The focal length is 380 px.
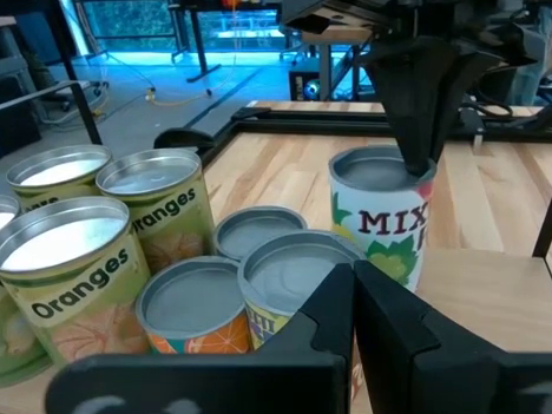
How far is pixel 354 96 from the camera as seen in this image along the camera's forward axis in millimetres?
2563

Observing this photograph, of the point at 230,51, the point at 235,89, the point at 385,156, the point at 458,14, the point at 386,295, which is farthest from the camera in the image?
the point at 230,51

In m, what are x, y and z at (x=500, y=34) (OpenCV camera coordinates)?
(0.142, -0.109, 0.227)

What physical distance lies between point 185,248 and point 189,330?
77mm

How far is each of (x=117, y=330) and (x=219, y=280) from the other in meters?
0.06

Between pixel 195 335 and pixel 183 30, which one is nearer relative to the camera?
pixel 195 335

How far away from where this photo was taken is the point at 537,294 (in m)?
0.26

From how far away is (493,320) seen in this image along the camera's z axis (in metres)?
0.25

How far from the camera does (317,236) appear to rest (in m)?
0.21

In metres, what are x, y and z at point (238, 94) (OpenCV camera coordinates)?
(-0.323, -1.003, 3.483)

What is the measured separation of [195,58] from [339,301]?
4.73 meters

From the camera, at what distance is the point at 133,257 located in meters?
0.22

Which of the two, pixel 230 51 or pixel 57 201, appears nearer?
pixel 57 201

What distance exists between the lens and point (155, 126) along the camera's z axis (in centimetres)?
308.6

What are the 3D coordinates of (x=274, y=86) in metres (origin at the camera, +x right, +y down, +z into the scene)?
(-0.008, -1.124, 3.604)

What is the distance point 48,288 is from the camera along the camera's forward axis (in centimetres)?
19.2

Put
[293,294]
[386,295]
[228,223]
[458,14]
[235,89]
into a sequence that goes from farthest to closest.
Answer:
[235,89]
[228,223]
[458,14]
[293,294]
[386,295]

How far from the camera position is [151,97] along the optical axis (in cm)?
372.0

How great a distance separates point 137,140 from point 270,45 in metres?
2.04

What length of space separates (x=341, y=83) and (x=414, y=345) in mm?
2859

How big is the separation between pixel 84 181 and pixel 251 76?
12.891 feet

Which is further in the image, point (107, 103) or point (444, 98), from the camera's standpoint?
point (107, 103)

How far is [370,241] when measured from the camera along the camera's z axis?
0.21 m
